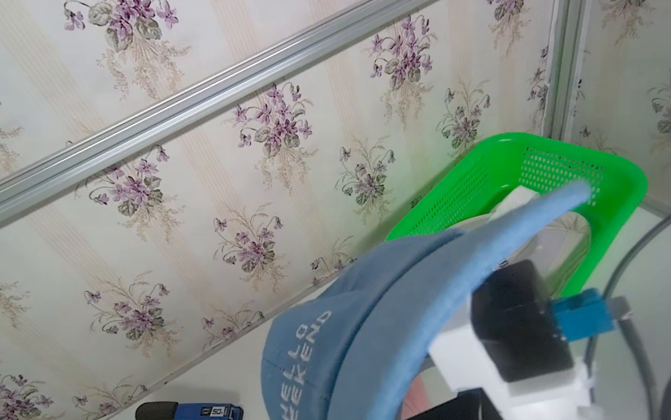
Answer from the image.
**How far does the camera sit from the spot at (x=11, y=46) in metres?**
It's 0.418 m away.

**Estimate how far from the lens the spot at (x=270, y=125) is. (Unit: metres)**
The spot at (x=270, y=125) sits about 0.591 m away.

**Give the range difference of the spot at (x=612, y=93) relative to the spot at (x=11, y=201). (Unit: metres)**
0.306 m.

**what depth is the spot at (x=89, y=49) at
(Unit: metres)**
Around 0.452 m.

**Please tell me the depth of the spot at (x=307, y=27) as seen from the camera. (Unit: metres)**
Around 0.532 m.

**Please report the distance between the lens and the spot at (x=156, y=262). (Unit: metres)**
It's roughly 0.601 m from the lens.

